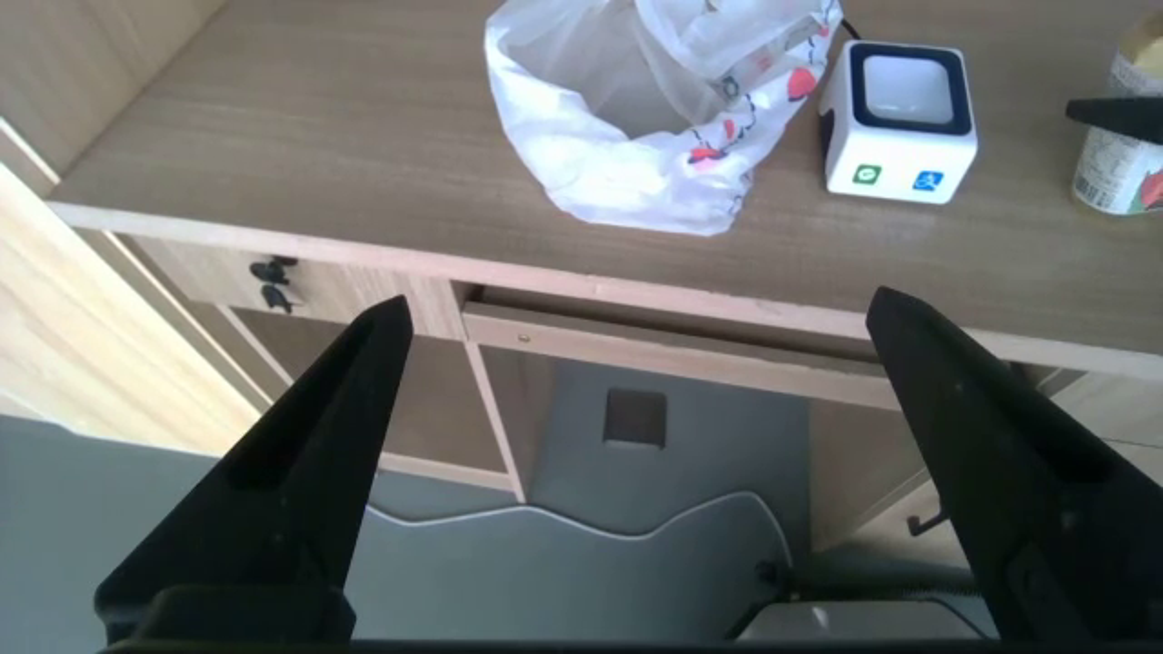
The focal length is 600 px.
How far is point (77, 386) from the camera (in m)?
0.850
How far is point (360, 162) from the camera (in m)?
0.494
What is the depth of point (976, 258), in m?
0.446
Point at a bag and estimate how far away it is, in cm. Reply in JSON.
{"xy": [651, 89], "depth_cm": 53.7}
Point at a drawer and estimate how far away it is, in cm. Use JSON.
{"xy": [329, 289], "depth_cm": 53.7}
